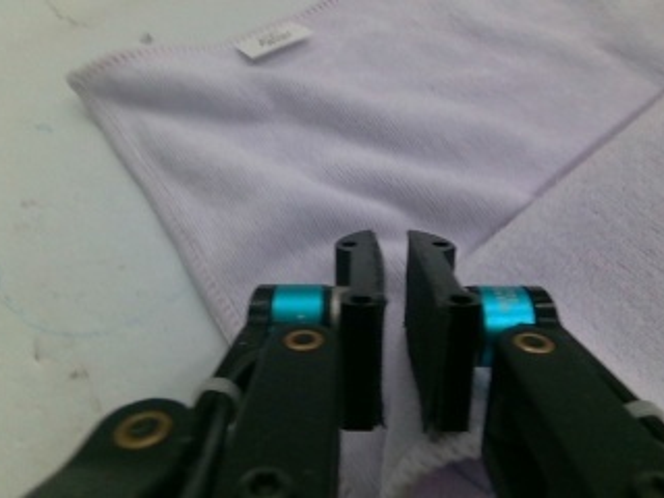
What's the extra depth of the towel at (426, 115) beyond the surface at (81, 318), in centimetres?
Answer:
roughly 3.8 centimetres
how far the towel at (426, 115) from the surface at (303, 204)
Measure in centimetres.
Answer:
roughly 6.4 centimetres
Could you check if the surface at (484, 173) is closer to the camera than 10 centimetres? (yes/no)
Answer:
no
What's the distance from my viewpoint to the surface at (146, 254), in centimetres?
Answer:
roughly 14.4 centimetres
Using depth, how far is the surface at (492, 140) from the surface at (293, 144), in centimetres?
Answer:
roughly 7.4 centimetres
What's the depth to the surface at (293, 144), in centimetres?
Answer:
roughly 16.5 centimetres
